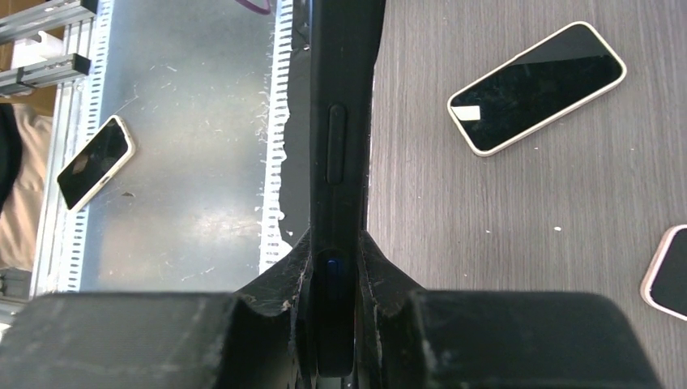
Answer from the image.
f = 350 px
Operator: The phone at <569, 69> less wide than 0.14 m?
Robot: yes
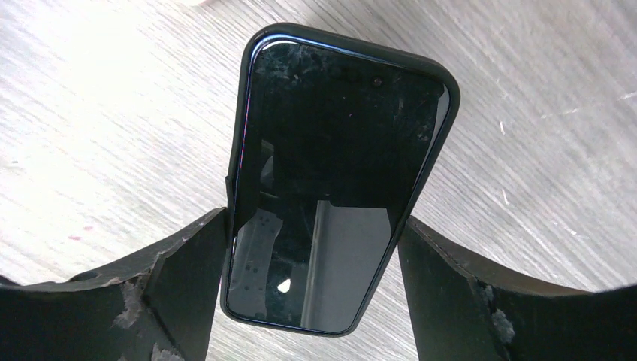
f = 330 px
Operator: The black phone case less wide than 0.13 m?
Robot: yes
